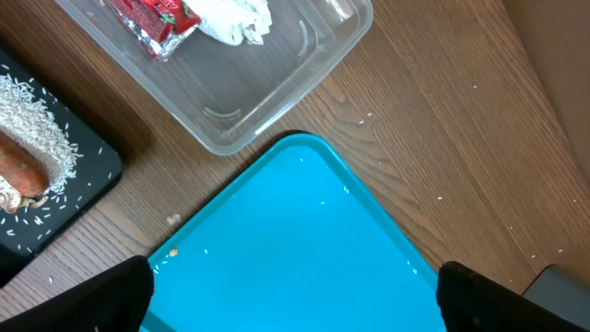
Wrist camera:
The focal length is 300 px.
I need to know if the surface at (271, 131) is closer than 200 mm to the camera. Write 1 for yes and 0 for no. 0
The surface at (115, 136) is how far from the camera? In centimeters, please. Its depth is about 30.9 cm.
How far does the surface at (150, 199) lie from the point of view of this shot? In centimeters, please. That's 32.6 cm.
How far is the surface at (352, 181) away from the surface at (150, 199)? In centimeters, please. I get 23.3 cm.
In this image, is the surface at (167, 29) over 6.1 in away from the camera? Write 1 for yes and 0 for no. 1
